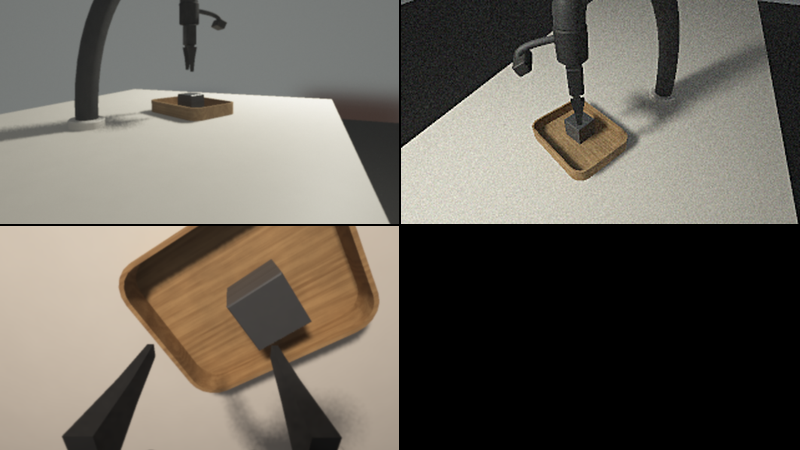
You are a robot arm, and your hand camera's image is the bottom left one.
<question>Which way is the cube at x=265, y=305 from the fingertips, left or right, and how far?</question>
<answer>Right by 5 centimeters</answer>
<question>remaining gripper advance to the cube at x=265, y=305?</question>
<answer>7 centimeters</answer>
